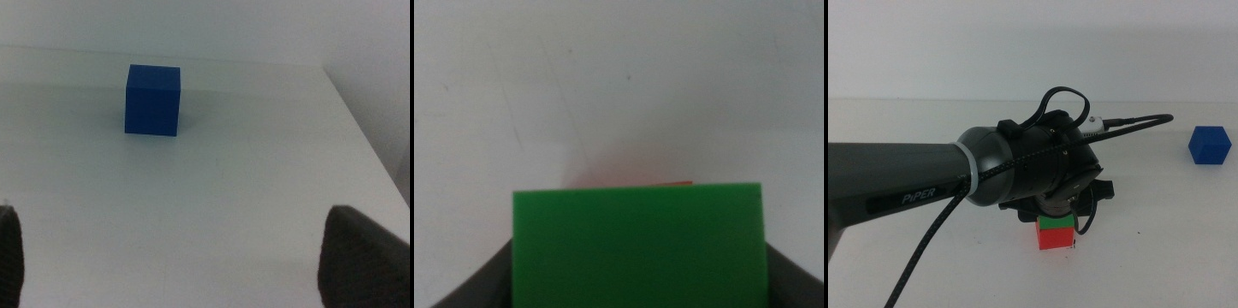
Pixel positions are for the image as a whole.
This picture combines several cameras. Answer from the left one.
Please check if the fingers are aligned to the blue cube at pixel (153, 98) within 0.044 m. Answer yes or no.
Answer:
no
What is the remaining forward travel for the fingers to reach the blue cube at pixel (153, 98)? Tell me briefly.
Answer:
About 0.333 m along the axis.
